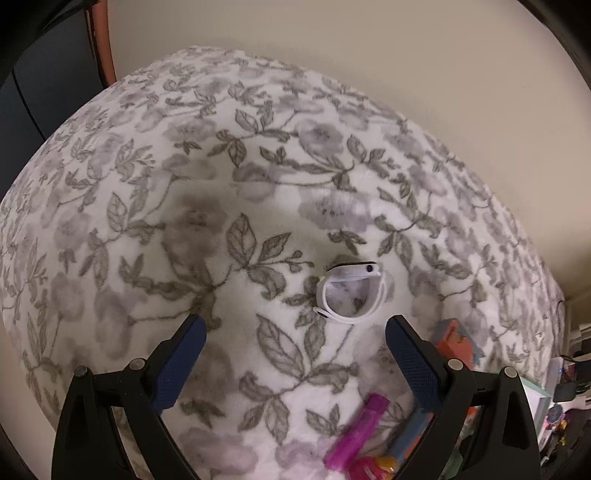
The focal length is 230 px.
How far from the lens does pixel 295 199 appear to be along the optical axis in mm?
215

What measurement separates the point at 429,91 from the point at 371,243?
32.6 centimetres

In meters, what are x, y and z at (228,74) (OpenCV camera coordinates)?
(-0.121, -0.325, 0.304)

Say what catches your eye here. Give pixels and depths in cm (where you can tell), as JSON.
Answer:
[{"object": "floral blanket", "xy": [222, 185], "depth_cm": 21.0}, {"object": "white band", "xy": [351, 292]}]

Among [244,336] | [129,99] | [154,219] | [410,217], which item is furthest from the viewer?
[129,99]

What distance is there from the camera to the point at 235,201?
206 mm

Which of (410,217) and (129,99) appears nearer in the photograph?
(410,217)

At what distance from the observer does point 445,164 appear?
0.960 ft

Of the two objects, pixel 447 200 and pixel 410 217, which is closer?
pixel 410 217

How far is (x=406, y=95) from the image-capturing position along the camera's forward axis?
0.986 feet

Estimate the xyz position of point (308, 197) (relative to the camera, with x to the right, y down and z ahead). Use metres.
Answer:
(0.013, -0.054, 0.212)

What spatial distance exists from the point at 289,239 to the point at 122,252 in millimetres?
161

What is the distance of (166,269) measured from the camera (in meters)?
0.173

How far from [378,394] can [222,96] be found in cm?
42.0

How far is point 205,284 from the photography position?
0.175 m

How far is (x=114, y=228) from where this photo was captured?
0.176 metres

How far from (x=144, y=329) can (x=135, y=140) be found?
244mm

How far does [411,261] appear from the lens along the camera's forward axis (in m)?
0.213
